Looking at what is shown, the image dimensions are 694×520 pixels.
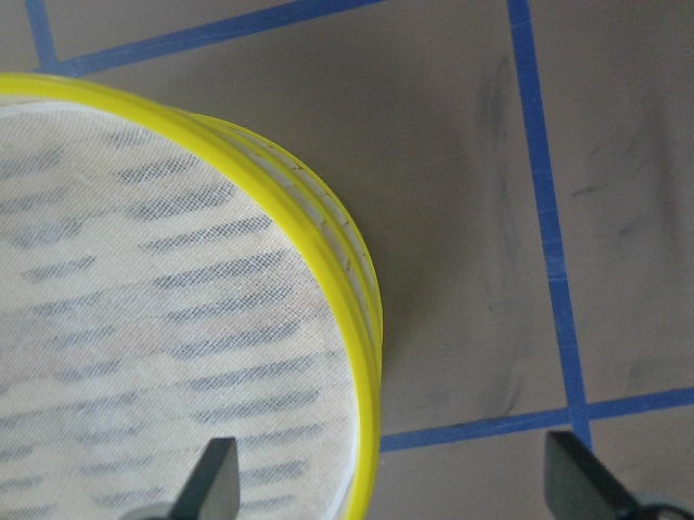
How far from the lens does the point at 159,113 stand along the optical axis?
14.4 centimetres

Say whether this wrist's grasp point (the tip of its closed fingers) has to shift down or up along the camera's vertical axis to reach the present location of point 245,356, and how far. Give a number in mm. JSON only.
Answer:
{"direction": "up", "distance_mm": 22}

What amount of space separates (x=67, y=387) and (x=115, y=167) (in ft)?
0.297

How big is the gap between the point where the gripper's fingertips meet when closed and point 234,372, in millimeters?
67

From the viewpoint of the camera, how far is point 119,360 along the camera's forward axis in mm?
194

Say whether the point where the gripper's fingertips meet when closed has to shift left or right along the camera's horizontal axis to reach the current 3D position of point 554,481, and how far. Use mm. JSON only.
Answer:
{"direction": "right", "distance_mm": 45}

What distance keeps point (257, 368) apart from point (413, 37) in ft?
0.578

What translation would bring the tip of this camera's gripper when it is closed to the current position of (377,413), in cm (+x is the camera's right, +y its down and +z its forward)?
(-0.3, -1.2, -0.5)

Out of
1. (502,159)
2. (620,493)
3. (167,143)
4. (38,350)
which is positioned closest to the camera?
(620,493)

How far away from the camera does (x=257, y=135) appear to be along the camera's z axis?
0.838 ft

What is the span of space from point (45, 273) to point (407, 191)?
167 millimetres

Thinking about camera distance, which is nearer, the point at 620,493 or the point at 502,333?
the point at 620,493

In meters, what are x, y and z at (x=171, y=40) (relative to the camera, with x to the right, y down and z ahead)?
(-0.094, -0.112, 0.258)

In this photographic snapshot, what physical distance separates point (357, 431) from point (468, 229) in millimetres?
139

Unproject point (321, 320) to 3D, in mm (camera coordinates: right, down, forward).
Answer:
(-12, 24, 186)

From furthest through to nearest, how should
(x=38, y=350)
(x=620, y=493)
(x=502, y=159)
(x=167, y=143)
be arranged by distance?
(x=502, y=159) > (x=38, y=350) > (x=167, y=143) > (x=620, y=493)

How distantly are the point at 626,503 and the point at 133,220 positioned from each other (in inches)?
6.85

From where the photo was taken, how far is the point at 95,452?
0.662 feet

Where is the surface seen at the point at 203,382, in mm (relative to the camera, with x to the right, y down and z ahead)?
(-58, 49, 194)

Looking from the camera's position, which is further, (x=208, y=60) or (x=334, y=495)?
(x=208, y=60)

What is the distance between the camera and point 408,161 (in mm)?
259

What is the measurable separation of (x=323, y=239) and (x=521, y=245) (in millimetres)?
144

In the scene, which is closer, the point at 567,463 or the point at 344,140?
the point at 567,463

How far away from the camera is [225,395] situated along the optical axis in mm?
194

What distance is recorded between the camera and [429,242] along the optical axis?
265mm

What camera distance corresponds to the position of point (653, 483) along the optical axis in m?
0.277

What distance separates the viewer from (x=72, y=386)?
19.8 centimetres
